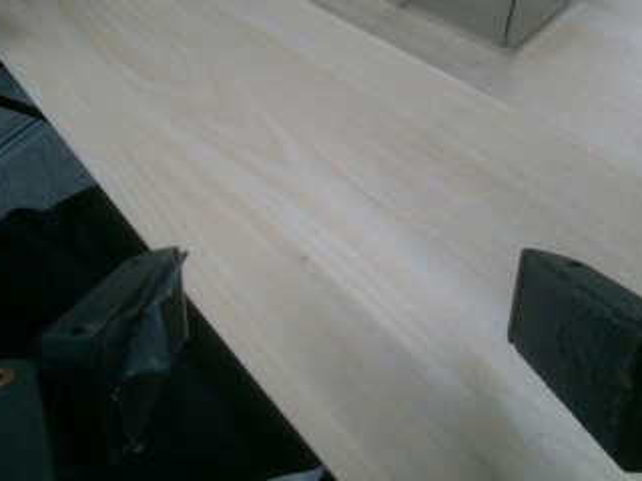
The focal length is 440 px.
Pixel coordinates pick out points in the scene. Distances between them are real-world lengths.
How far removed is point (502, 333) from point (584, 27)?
5.49 inches

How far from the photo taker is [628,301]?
7.2cm

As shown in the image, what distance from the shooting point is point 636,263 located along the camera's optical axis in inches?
5.28

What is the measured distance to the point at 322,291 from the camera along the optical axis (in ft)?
0.48

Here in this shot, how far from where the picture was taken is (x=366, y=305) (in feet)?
0.47

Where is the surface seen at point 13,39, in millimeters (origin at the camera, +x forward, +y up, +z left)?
(262, 125, 191)

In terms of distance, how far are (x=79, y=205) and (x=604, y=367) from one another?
0.35 metres

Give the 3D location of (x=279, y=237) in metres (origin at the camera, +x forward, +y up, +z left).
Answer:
(0.160, 0.001, 0.015)

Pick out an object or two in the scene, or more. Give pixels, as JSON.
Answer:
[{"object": "box", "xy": [486, 19]}]

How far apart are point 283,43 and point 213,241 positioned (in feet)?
0.36

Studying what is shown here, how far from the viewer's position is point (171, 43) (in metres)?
0.23

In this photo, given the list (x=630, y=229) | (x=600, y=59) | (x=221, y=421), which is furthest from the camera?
(x=221, y=421)

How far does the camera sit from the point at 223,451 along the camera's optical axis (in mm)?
209

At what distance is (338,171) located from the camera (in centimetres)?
16.9

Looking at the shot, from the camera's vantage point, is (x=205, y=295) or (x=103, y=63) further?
(x=103, y=63)

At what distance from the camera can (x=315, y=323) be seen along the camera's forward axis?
5.59 inches

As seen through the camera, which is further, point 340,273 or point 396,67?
point 396,67

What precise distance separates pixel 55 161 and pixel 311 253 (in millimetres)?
1207
